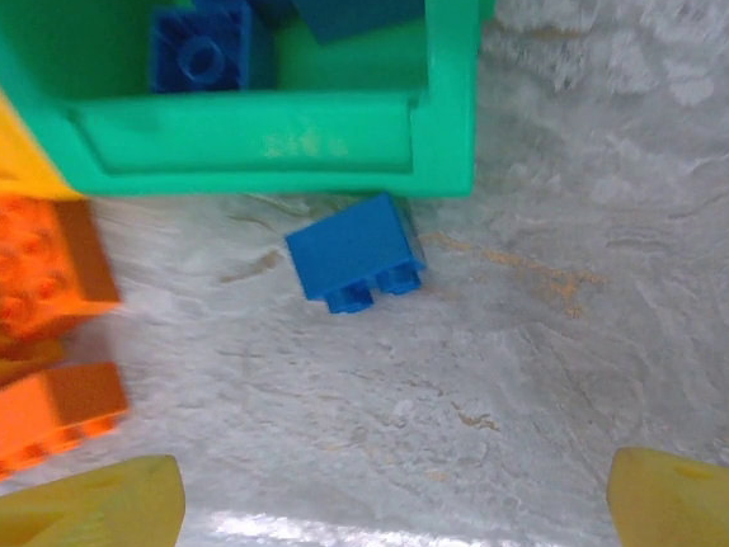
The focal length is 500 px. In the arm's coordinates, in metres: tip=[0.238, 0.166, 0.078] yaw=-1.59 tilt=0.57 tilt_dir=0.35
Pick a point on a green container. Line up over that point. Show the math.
Green container: pixel (372, 111)
Where the gripper would land: (442, 418)
Offset right in the image ≈ -0.009 m
Offset up in the image ≈ 0.081 m
Image right, in the arm's axes = (cos(yaw), sin(yaw)) = (cos(-1.59), sin(-1.59)) = (-0.019, -1.000)
Image up, in the arm's axes = (-sin(yaw), cos(yaw)) = (1.000, -0.019)
Move = offset right × image right + offset up × image up = -0.009 × (-0.019, -1.000) + 0.081 × (1.000, -0.019) = (0.081, 0.007) m
New position = tip + move = (0.238, 0.166) + (0.081, 0.007) = (0.319, 0.173) m
Length of the move = √(0.081² + 0.007²) = 0.081 m
Lined up to begin with (within 0.02 m)? 0.081 ≥ 0.02, so no
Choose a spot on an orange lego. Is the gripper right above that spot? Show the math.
Orange lego: pixel (37, 418)
Where the gripper would land: (442, 418)
Offset right in the image ≈ -0.120 m
Offset up in the image ≈ 0.003 m
Image right, in the arm's axes = (cos(yaw), sin(yaw)) = (cos(-1.59), sin(-1.59)) = (-0.019, -1.000)
Image up, in the arm's axes = (-sin(yaw), cos(yaw)) = (1.000, -0.019)
Move = offset right × image right + offset up × image up = -0.120 × (-0.019, -1.000) + 0.003 × (1.000, -0.019) = (0.005, 0.120) m
New position = tip + move = (0.238, 0.166) + (0.005, 0.120) = (0.243, 0.286) m
Length of the move = √(0.005² + 0.120²) = 0.120 m
Lined up (within 0.02 m)? 0.120 ≥ 0.02, so no
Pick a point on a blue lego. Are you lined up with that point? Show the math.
Blue lego: pixel (215, 47)
Where the gripper would land: (442, 418)
Offset right in the image ≈ -0.062 m
Offset up in the image ≈ 0.115 m
Image right, in the arm's axes = (cos(yaw), sin(yaw)) = (cos(-1.59), sin(-1.59)) = (-0.019, -1.000)
Image up, in the arm's axes = (-sin(yaw), cos(yaw)) = (1.000, -0.019)
Move = offset right × image right + offset up × image up = -0.062 × (-0.019, -1.000) + 0.115 × (1.000, -0.019) = (0.116, 0.060) m
New position = tip + move = (0.238, 0.166) + (0.116, 0.060) = (0.354, 0.226) m
Length of the move = √(0.116² + 0.060²) = 0.131 m
Lined up (within 0.02 m)? 0.131 ≥ 0.02, so no
